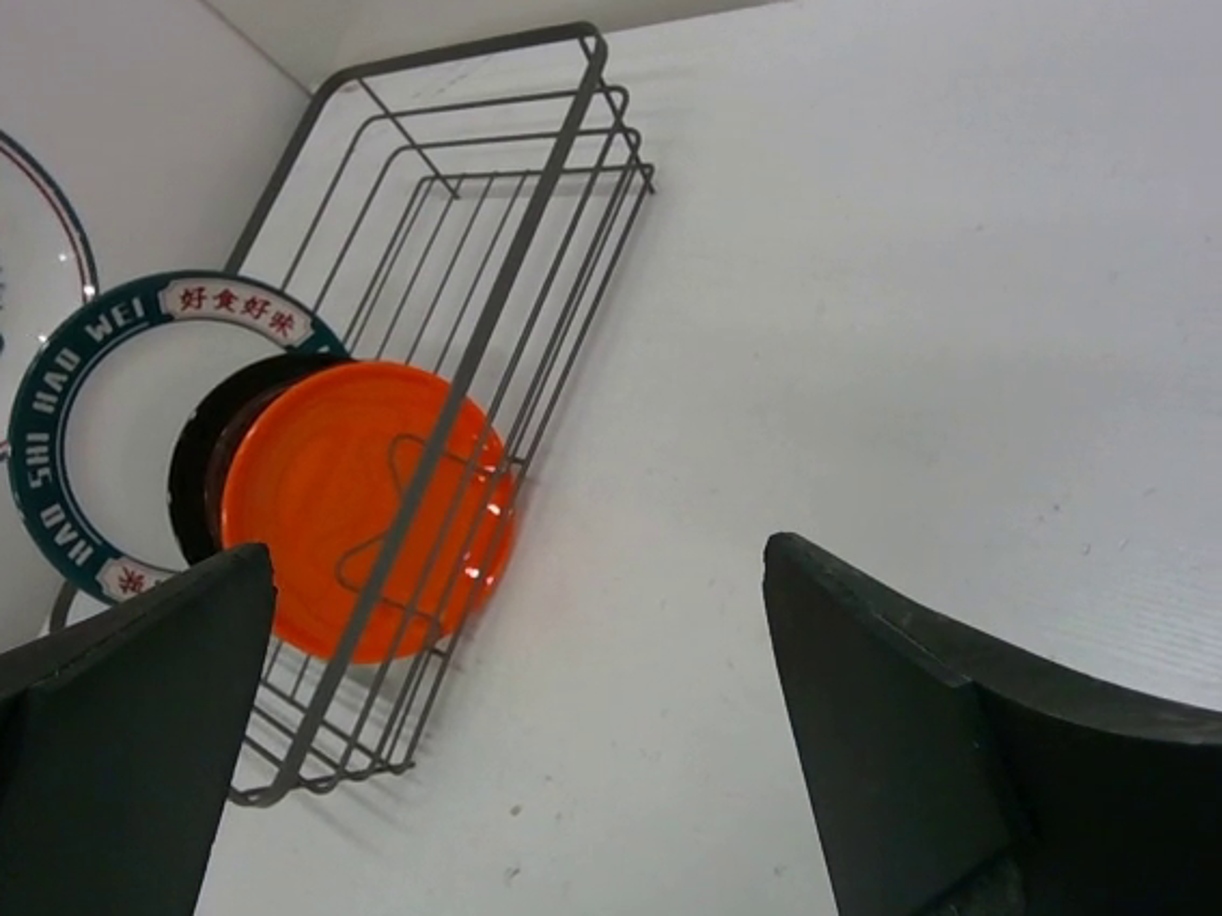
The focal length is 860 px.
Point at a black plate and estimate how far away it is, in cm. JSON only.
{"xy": [210, 438], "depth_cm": 43.5}
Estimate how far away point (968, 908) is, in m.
0.077
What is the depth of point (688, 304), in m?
0.464
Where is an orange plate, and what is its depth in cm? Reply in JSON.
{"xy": [324, 462], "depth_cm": 41.0}
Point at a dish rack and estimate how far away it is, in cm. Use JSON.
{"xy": [453, 197], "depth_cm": 62.8}
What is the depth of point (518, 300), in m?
0.543
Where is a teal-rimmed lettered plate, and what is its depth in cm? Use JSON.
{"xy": [108, 391], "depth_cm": 45.4}
